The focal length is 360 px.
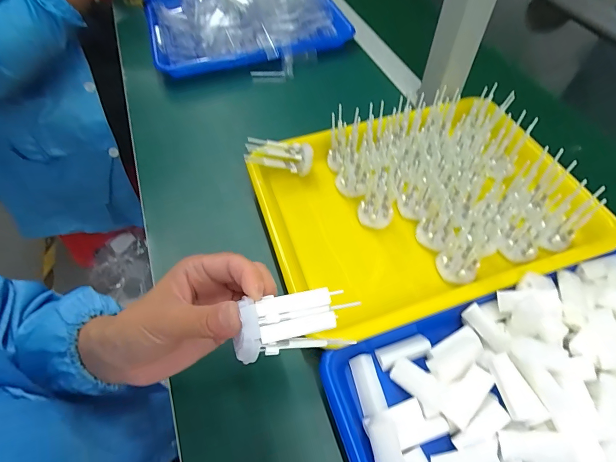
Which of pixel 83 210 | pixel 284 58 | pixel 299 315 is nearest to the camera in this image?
pixel 299 315

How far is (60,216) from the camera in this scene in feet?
3.203

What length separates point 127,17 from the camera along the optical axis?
0.729 metres

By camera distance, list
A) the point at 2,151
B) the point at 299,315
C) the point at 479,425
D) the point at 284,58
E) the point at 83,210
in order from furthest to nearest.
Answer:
the point at 83,210 > the point at 2,151 > the point at 284,58 > the point at 479,425 > the point at 299,315

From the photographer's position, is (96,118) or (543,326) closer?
(543,326)

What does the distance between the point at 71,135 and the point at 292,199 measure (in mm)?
631

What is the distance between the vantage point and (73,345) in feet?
0.866

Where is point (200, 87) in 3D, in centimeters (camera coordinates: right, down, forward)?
(-17.8, -24.0, 59.8)

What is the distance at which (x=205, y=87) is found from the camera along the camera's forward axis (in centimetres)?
60.1

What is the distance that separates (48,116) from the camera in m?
0.742

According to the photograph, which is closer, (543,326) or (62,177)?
(543,326)

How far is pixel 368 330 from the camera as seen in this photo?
0.985 feet

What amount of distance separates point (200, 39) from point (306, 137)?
0.296 metres

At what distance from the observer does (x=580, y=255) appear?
33.8 centimetres

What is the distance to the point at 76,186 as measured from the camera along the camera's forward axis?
0.876m

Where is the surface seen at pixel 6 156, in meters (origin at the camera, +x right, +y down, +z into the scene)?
(-0.655, -0.162, 0.786)

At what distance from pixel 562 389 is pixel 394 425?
12.7 cm

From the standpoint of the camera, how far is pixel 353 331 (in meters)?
0.297

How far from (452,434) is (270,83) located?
0.529 metres

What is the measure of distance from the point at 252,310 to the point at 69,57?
2.493 ft

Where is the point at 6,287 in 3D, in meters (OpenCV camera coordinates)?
(-0.262, 0.049, 0.314)

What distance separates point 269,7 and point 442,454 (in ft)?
2.144

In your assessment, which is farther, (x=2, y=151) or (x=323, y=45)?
(x=2, y=151)
